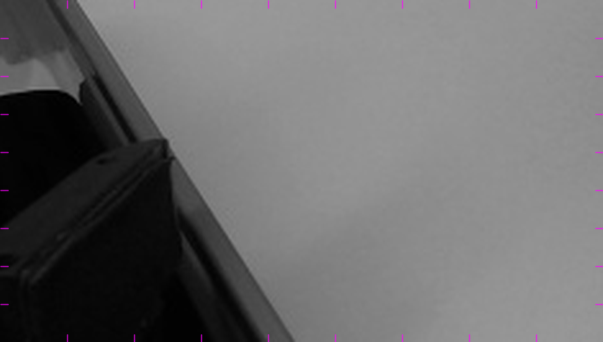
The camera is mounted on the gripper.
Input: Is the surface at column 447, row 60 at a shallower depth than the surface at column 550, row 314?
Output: no
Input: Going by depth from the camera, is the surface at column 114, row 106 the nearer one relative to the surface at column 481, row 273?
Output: yes
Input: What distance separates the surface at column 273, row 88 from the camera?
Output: Depth: 0.239 meters.
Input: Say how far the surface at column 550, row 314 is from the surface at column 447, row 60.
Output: About 0.121 meters.
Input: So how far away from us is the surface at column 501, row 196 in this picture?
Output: Close to 0.207 meters.
